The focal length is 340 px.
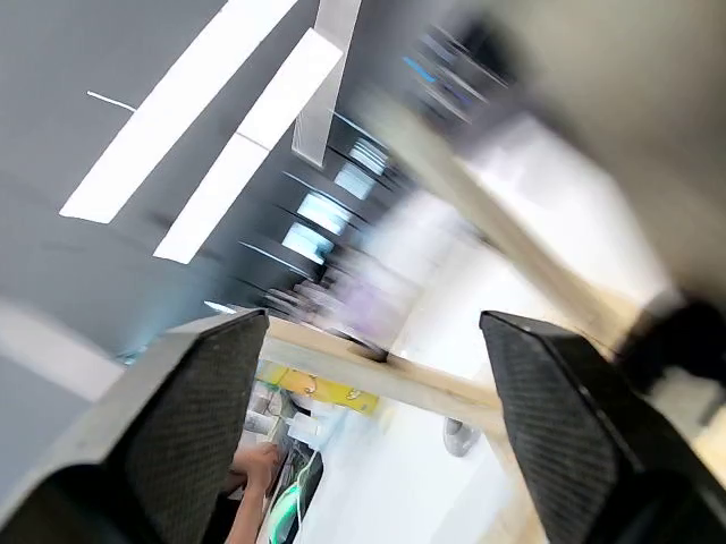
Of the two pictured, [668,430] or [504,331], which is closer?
[668,430]

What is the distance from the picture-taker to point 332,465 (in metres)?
0.619

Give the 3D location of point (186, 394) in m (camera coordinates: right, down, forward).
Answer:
(-0.032, 0.017, 0.060)

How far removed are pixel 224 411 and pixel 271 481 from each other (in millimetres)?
937

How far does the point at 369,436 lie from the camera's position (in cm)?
53.4

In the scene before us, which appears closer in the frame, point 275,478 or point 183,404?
point 183,404

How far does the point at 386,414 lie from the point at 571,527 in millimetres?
480

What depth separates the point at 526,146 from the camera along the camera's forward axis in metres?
0.560

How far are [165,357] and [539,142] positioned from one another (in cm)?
60.8

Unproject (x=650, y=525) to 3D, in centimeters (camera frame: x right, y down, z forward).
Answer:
(3.7, 3.0, 4.5)

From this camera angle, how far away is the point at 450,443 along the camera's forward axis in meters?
0.341

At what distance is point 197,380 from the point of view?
0.063 m

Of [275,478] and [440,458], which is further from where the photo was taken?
[275,478]

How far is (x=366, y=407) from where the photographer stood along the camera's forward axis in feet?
1.866

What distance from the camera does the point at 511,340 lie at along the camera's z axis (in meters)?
0.080

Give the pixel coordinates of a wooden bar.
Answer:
(386, 376)

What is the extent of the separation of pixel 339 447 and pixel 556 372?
639mm

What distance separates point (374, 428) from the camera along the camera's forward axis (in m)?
0.531
